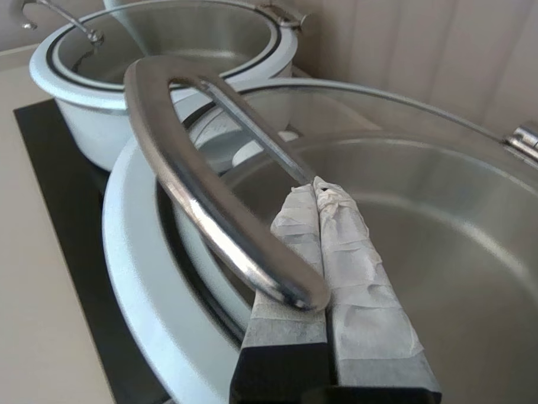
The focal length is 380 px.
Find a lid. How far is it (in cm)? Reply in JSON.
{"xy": [216, 33], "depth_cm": 61.0}
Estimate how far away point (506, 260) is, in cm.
36.0
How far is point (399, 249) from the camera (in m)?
0.384
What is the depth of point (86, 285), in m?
0.384
